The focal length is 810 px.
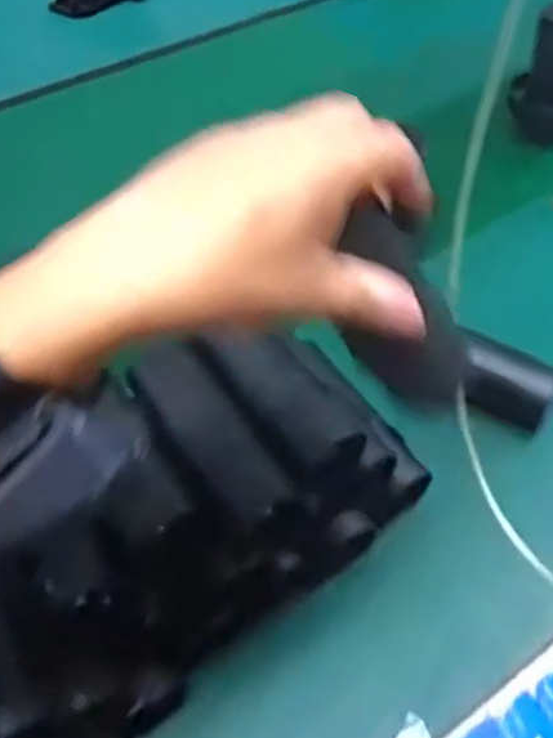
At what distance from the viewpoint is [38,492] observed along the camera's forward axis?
0.315m

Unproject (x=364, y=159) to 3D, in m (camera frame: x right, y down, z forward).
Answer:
(0.037, -0.088, 0.328)

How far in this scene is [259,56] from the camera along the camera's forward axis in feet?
3.642

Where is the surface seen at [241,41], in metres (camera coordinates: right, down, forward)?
(-0.050, -0.467, 1.113)

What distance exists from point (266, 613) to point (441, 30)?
2.771 ft

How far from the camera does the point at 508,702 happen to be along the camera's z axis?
62.6 cm

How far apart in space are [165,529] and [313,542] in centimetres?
14.0

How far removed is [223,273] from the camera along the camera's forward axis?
31.0cm

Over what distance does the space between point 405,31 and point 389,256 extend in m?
0.868

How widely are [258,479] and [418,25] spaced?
81.9 cm

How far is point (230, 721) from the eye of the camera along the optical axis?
2.148 feet

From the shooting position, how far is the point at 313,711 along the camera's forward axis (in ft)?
2.210

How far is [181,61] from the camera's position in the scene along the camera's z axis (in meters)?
1.106

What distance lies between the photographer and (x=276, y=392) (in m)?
0.607

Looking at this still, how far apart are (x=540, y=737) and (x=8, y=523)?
456mm

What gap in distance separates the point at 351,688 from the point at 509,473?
40.7 cm

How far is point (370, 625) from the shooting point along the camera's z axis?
682 millimetres

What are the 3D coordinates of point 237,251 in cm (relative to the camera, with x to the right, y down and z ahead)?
(-1.4, -4.6, 31.0)
